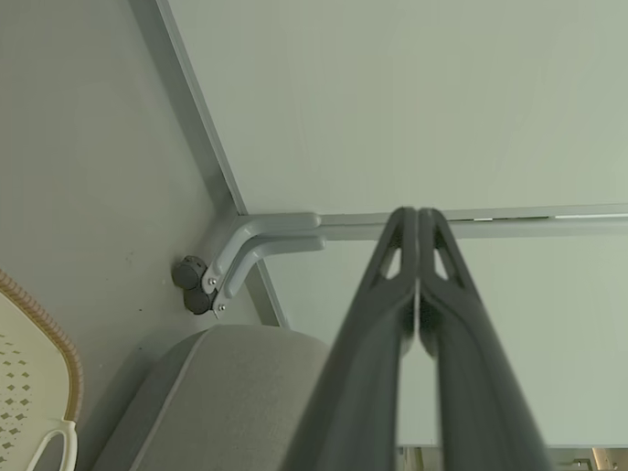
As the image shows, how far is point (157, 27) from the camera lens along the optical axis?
0.84 meters

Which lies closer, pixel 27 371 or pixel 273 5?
pixel 27 371

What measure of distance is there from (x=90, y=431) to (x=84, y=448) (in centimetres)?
2.3

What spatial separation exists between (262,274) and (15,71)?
0.66m

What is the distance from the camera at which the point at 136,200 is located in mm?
809

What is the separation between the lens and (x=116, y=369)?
769 mm

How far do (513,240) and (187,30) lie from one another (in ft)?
2.45

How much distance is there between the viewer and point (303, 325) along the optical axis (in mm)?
1233

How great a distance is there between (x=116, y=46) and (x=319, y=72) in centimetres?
32.1

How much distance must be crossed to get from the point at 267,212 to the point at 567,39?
0.68 metres

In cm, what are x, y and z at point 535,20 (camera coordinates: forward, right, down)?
(61.7, 33.8, -33.3)

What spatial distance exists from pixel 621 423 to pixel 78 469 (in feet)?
4.81

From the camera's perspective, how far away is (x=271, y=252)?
3.419 ft

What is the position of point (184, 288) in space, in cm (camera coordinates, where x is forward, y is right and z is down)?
(92.2, -24.0, 9.9)

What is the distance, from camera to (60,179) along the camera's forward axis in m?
0.66

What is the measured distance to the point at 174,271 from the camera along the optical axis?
905mm

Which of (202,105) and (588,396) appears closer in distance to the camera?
(202,105)

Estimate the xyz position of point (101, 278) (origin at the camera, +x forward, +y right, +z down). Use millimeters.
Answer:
(737, -310, 62)

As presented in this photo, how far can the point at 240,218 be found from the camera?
1019mm

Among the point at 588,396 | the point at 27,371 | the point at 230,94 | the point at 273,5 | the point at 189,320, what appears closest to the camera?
the point at 27,371

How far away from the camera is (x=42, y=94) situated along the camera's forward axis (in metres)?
0.63

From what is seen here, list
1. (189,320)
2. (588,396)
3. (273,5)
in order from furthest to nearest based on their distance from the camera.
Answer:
(588,396)
(189,320)
(273,5)

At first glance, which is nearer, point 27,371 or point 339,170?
point 27,371
